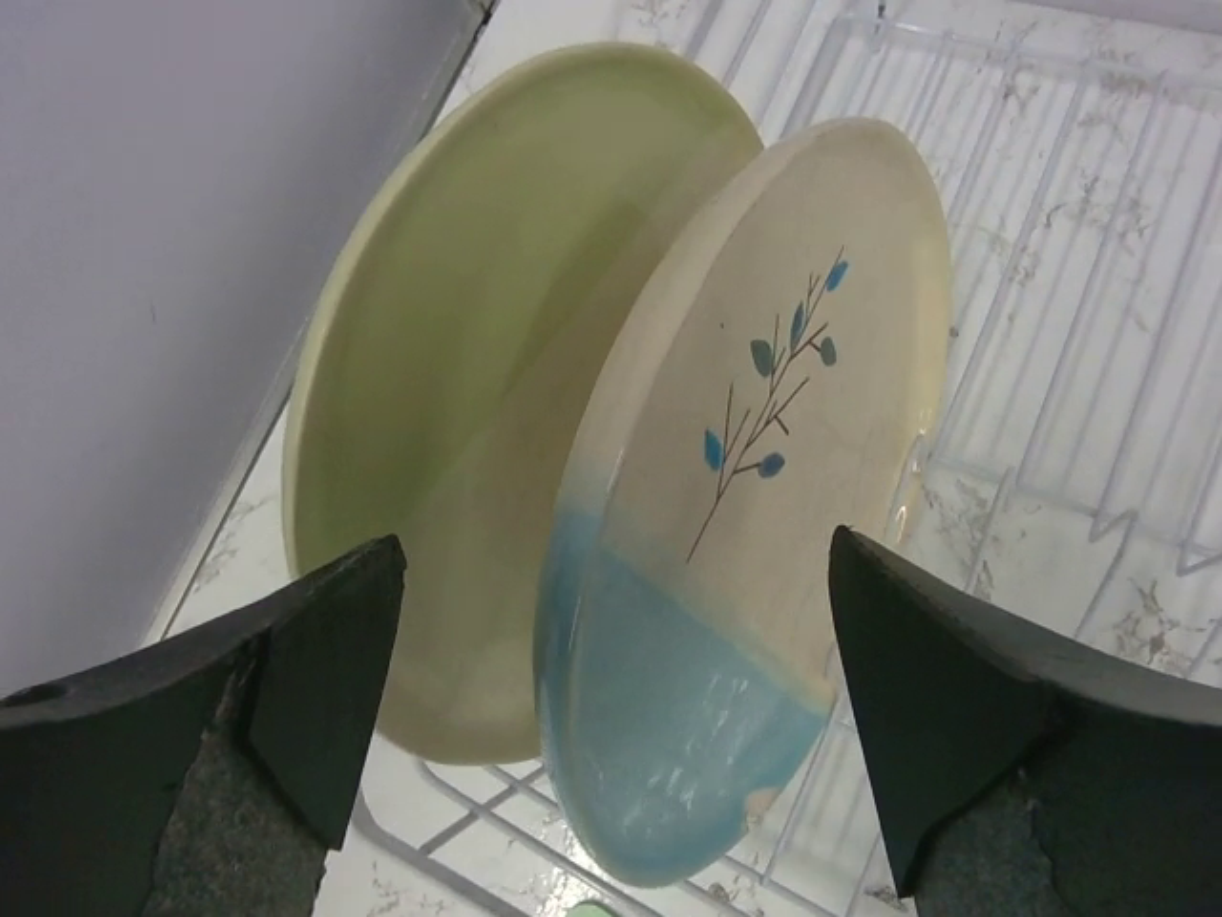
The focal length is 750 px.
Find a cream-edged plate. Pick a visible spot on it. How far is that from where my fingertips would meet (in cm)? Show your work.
Where the fingertips would meet: pixel (613, 554), depth ≈ 14.9 cm
Cream-edged plate: pixel (766, 396), depth ≈ 17.9 cm
Ahead = object depth − fingertip depth = 17.9 − 14.9 = 3.0 cm
Right of the fingertips ≈ 3.6 cm
Down from the fingertips ≈ -3.4 cm
Straight-line distance = √(ahead² + right² + down²) = √(3.0² + 3.6² + (-3.4)²) = 5.8 cm
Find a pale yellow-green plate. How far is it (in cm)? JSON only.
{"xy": [489, 276], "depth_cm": 17.5}
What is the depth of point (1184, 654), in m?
0.28
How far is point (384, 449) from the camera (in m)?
0.17
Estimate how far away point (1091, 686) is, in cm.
7.5
